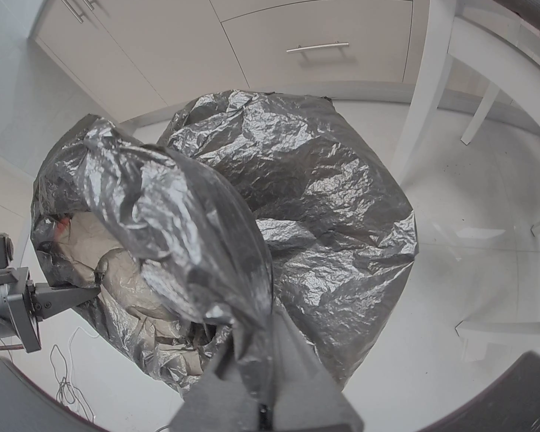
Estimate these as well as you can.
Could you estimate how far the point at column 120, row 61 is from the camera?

The camera is 44 centimetres from the point at column 120, row 61.

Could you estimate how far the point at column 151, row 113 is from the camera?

The camera is 77 centimetres from the point at column 151, row 113.

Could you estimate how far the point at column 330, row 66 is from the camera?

The camera is 42 centimetres from the point at column 330, row 66.

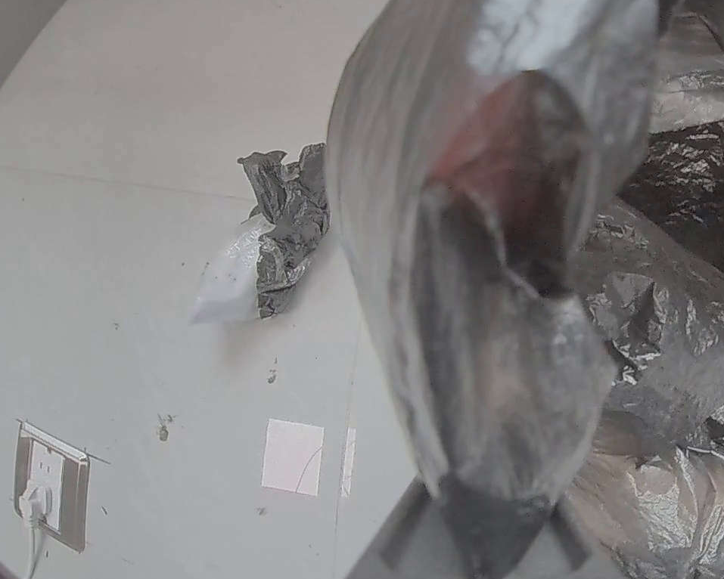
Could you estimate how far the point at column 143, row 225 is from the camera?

The camera is 47 centimetres from the point at column 143, row 225.

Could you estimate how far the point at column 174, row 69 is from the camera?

The camera is 53 centimetres from the point at column 174, row 69.

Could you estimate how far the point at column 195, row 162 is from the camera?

The camera is 48 centimetres from the point at column 195, row 162.

